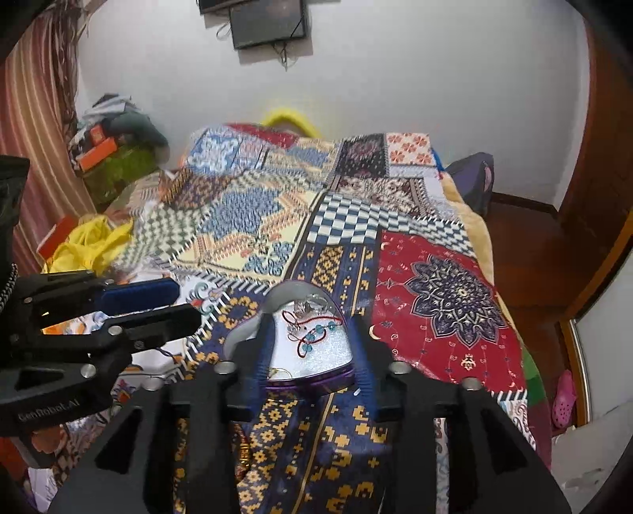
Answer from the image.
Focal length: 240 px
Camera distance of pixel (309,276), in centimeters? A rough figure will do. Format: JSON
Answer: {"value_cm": 26}
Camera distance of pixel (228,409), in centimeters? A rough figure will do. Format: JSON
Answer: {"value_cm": 6}
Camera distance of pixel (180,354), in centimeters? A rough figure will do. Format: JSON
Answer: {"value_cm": 20}
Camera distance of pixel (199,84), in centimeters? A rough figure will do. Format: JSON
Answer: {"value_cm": 108}
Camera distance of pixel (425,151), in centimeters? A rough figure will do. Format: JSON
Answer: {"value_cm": 57}
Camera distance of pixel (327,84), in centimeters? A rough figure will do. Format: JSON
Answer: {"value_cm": 105}
